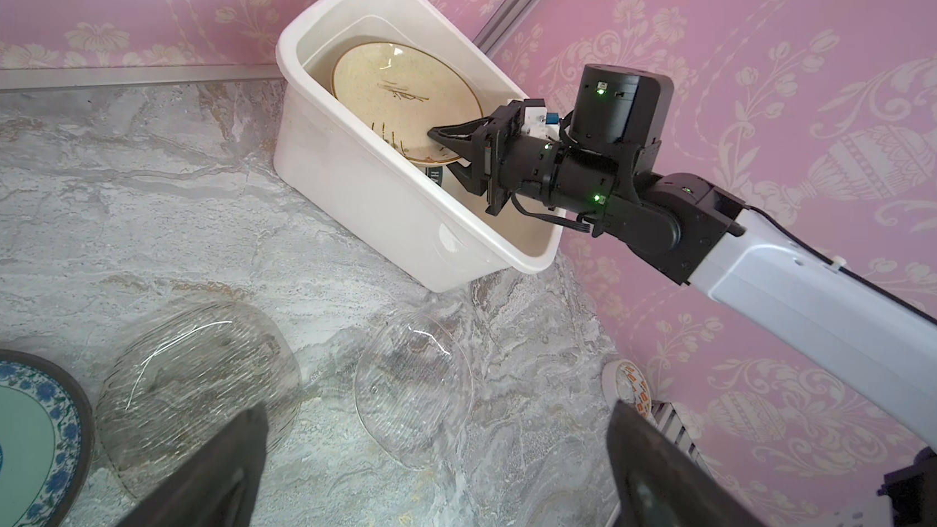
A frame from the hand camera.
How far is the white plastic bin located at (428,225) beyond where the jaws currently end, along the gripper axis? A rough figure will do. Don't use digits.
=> twenty-eight centimetres
